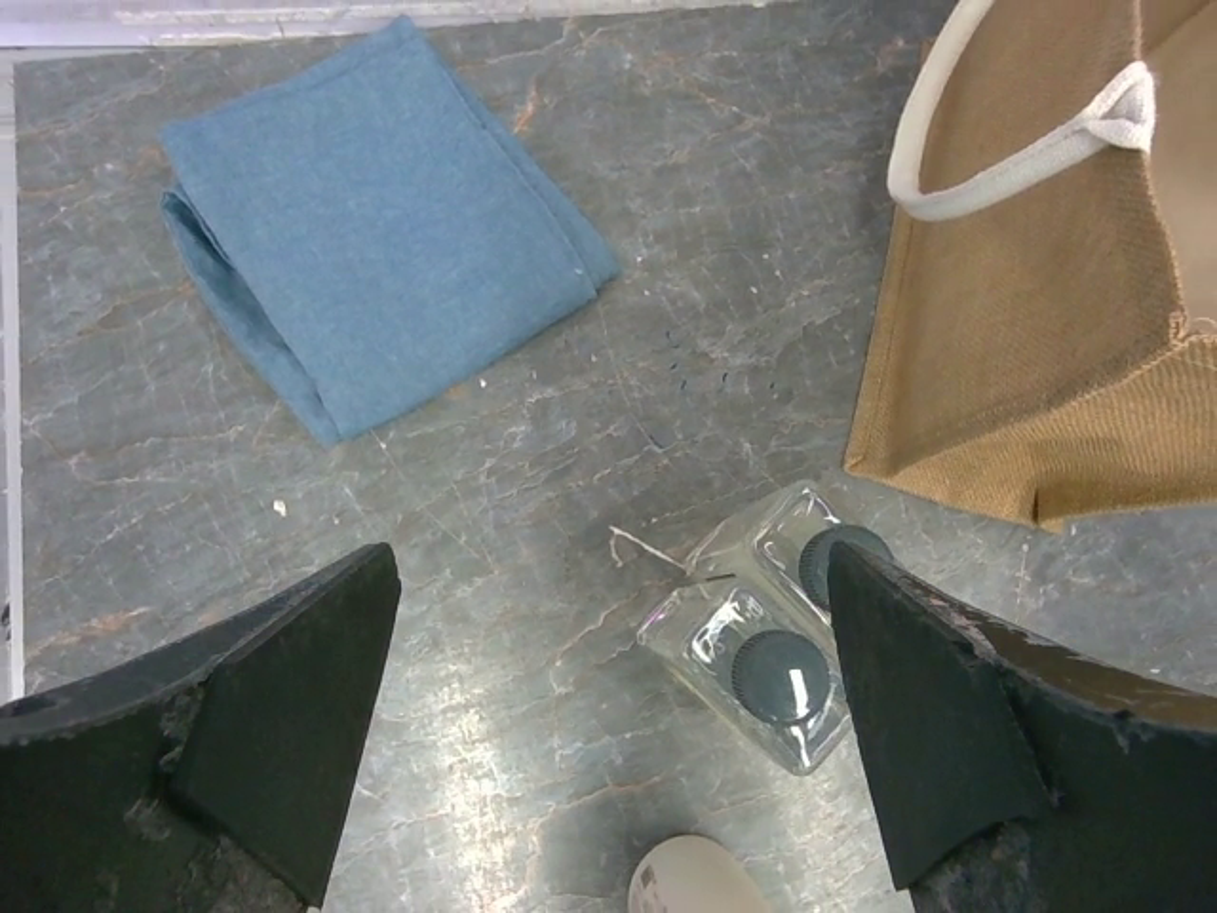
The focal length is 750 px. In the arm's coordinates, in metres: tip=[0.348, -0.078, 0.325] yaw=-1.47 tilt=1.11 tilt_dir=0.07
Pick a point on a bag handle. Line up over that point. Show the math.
Bag handle: pixel (1117, 118)
Going straight down, the gripper lands at: (581, 602)
Offset right in the image ≈ 0.188 m
Offset up in the image ≈ 0.161 m
Image right, in the arm's axes = (cos(yaw), sin(yaw)) = (cos(-1.47), sin(-1.47)) = (0.101, -0.995)
Image up, in the arm's axes = (-sin(yaw), cos(yaw)) = (0.995, 0.101)
Move = offset right * image right + offset up * image up = 0.188 * (0.101, -0.995) + 0.161 * (0.995, 0.101) = (0.179, -0.171) m
New position = tip + move = (0.348, -0.078) + (0.179, -0.171) = (0.527, -0.249) m
Length of the move = sqrt(0.179^2 + (-0.171)^2) = 0.248 m
Lined up before the move (within 0.02 m)? 0.248 >= 0.02, so no
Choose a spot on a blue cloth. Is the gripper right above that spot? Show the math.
Blue cloth: pixel (373, 238)
Going straight down, the gripper lands at: (581, 602)
Offset right in the image ≈ -0.130 m
Offset up in the image ≈ 0.220 m
Image right, in the arm's axes = (cos(yaw), sin(yaw)) = (cos(-1.47), sin(-1.47)) = (0.101, -0.995)
Image up, in the arm's axes = (-sin(yaw), cos(yaw)) = (0.995, 0.101)
Move = offset right * image right + offset up * image up = -0.130 * (0.101, -0.995) + 0.220 * (0.995, 0.101) = (0.206, 0.152) m
New position = tip + move = (0.348, -0.078) + (0.206, 0.152) = (0.554, 0.074) m
Length of the move = sqrt(0.206^2 + 0.152^2) = 0.256 m
Lined up (within 0.02 m)? 0.256 >= 0.02, so no
